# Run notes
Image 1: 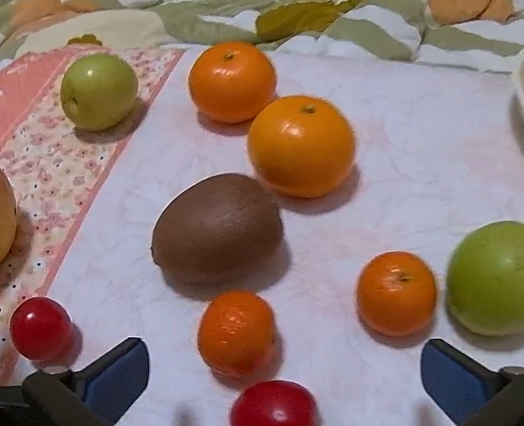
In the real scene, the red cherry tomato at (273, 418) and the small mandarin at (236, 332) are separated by 36 mm, point to point.
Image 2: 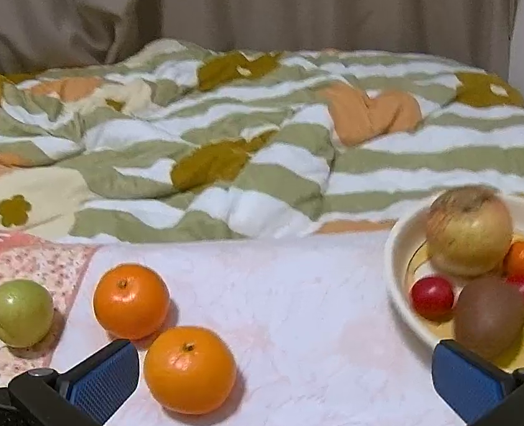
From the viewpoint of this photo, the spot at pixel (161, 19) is 1339 mm away.
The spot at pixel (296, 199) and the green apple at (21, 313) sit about 478 mm from each other.
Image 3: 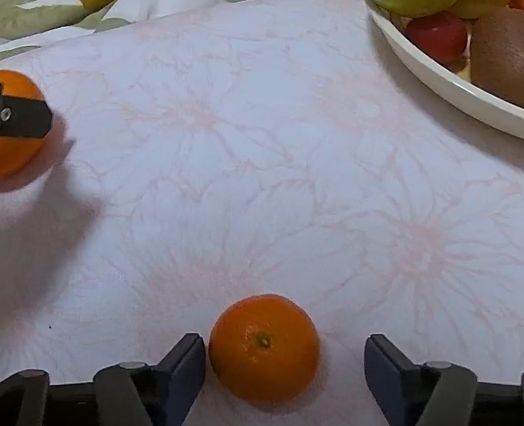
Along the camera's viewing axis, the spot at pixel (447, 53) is 215 mm out.
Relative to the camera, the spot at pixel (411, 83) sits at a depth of 230 mm.
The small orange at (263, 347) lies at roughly 140 mm from the camera.
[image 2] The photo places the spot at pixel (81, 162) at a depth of 914 mm.
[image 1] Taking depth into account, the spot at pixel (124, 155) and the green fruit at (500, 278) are 233 mm apart.
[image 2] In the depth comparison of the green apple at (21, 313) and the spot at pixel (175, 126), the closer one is the green apple at (21, 313).
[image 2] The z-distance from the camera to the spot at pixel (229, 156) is 811 mm.
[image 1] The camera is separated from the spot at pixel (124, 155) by 294 mm.
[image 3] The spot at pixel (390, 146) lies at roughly 210 mm from the camera.
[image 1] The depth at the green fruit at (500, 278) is 172 mm.
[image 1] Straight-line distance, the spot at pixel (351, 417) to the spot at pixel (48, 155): 258 mm.
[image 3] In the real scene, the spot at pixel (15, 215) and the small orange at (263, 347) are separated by 147 mm, point to point.
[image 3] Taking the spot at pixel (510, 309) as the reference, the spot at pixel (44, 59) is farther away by 104 mm.
